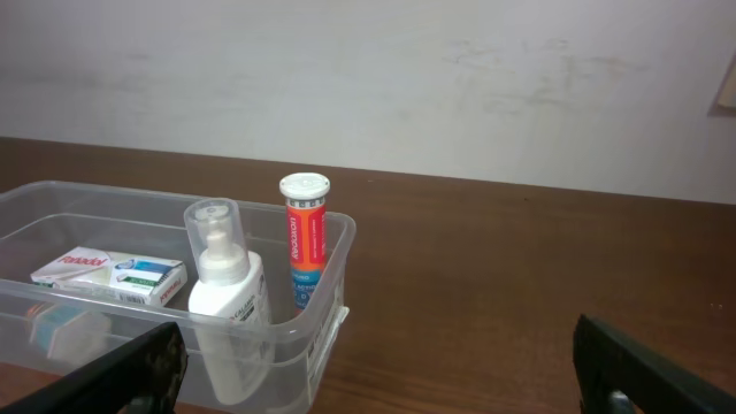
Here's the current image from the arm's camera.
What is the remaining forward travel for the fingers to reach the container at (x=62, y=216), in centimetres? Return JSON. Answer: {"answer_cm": 24.9}
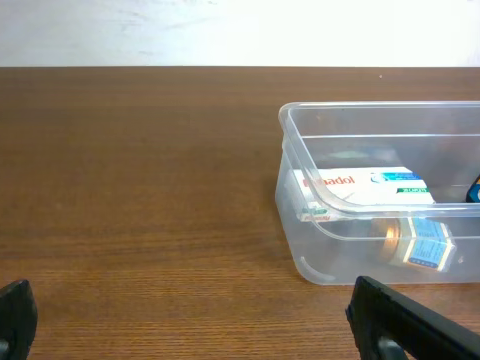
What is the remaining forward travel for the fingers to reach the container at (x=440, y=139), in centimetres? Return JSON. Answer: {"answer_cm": 22.7}
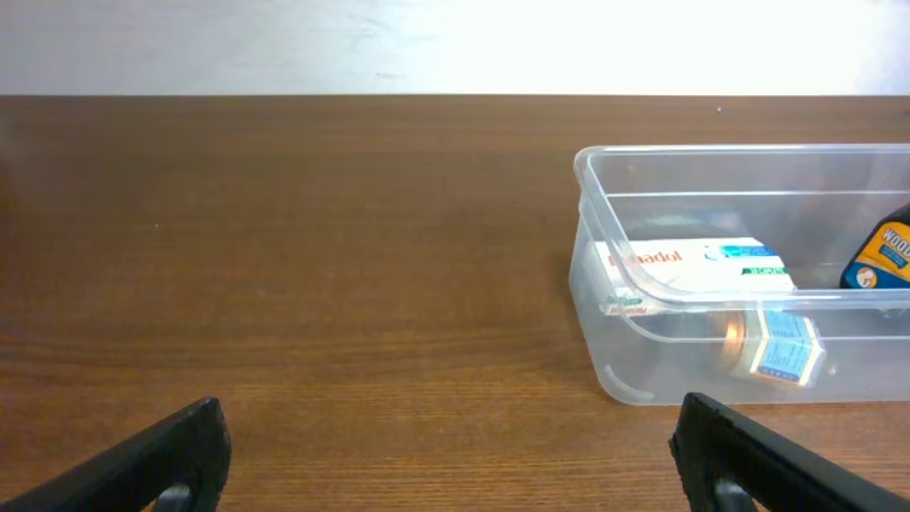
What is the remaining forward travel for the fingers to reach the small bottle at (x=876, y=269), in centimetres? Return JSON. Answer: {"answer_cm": 18.7}
